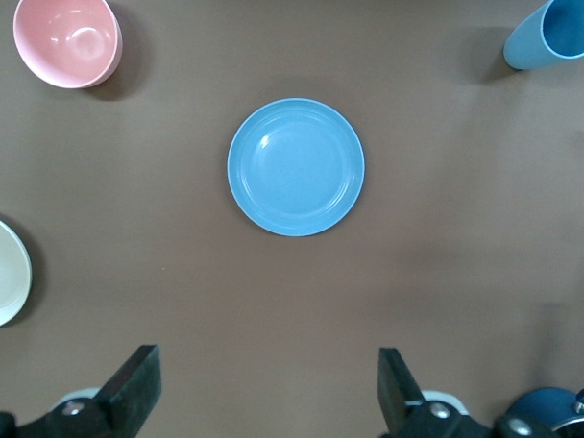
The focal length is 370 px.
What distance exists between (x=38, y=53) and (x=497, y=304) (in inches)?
30.45

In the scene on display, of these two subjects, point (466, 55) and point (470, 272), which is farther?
point (470, 272)

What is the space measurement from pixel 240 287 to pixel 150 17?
0.42 metres

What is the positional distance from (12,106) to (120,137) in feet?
0.55

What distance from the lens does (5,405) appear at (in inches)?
24.96

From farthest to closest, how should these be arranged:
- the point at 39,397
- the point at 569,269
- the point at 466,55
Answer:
the point at 39,397, the point at 569,269, the point at 466,55

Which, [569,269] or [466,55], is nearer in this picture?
[466,55]

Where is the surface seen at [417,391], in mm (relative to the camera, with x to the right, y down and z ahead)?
(39, 54, 115)

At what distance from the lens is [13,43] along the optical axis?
0.55 metres

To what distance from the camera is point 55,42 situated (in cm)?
52.6

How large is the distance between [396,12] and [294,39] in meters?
0.15

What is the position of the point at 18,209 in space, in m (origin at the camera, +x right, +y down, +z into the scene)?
(-0.428, -0.014, 0.582)

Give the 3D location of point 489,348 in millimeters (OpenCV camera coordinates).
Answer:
(324, 212, 599)

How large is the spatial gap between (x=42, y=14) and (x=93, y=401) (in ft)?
1.94

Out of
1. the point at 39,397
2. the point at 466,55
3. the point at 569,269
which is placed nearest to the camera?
the point at 466,55

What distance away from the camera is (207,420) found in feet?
2.07

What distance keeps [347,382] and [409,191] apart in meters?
0.33

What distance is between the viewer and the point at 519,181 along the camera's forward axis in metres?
0.56

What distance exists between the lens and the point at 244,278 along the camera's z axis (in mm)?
590

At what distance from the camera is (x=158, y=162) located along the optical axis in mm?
567

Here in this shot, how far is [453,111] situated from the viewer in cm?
54.5

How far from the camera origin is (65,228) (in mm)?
585

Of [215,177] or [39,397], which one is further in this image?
[39,397]
